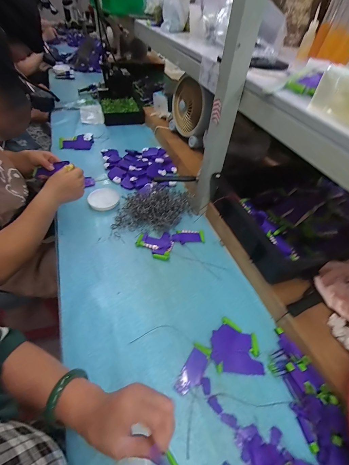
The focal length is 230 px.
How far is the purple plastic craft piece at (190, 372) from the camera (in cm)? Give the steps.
Opposite edges: (204, 347), (181, 395)
Actual size ≈ 9.7 cm
Size in pixels = √((204 - 181)² + (395 - 347)²) = 53 px
Depth = focal length × actual size / size in pixels = 230 × 9.7 / 53 = 42.1 cm
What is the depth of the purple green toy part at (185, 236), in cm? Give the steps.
Opposite edges: (171, 238), (203, 235)
Actual size ≈ 8.9 cm
Size in pixels = √((203 - 171)² + (238 - 235)²) = 32 px
Depth = focal length × actual size / size in pixels = 230 × 8.9 / 32 = 64.0 cm
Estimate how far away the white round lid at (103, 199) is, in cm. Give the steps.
Opposite edges: (86, 199), (119, 199)
Actual size ≈ 10.1 cm
Size in pixels = 119 - 86 = 33 px
Depth = focal length × actual size / size in pixels = 230 × 10.1 / 33 = 70.4 cm
